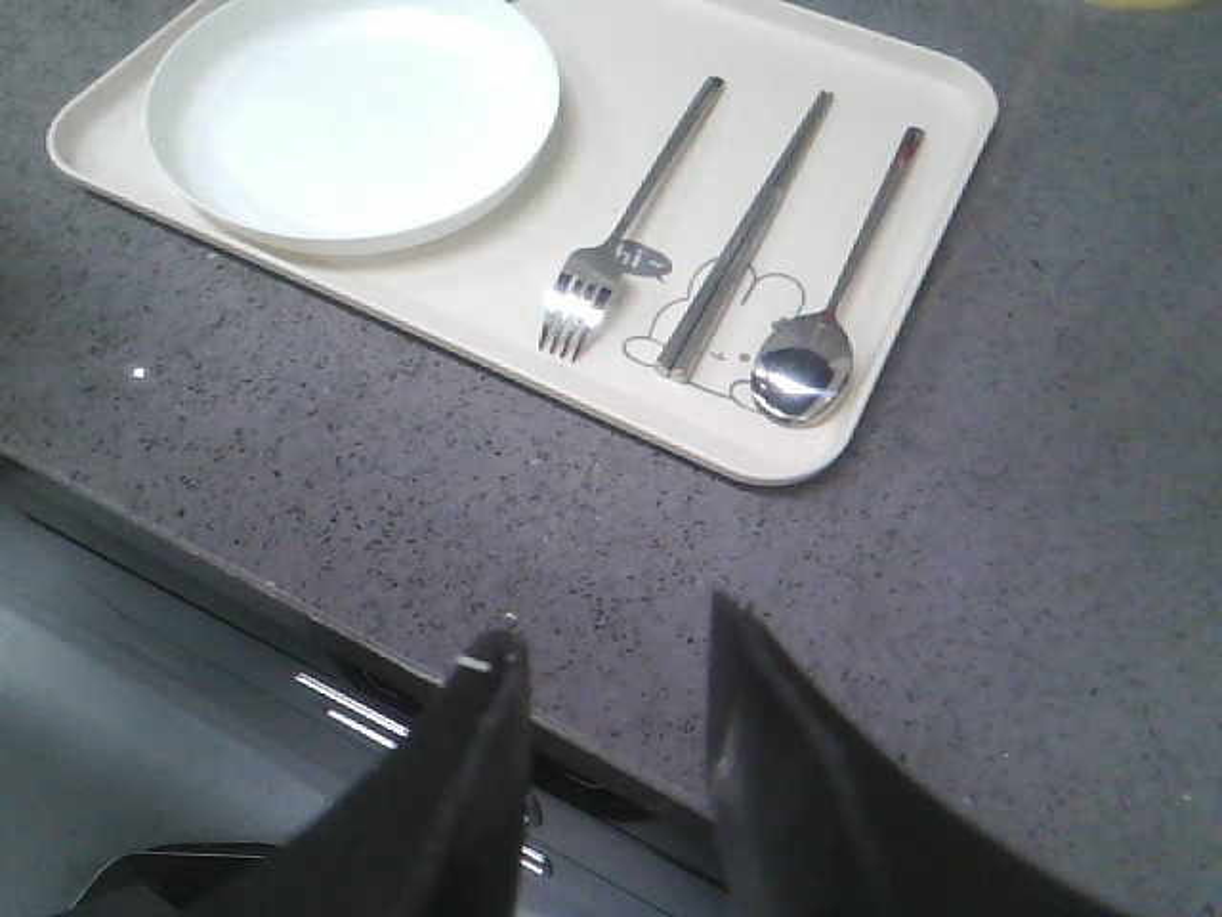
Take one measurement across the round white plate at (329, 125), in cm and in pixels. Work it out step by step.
True size ≈ 17.7 cm
Opposite edges: (147, 127), (550, 127)
Size in the image = 550 - 147 = 403 px
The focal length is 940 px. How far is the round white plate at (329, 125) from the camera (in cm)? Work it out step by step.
Depth = focal length × true size / size in the image = 940 × 17.7 / 403 = 41.3 cm
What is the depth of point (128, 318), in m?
0.38
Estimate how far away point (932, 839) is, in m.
0.07
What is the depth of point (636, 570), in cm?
33.0
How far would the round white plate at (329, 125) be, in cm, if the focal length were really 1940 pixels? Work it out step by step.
Depth = focal length × true size / size in the image = 1940 × 17.7 / 403 = 85.2 cm
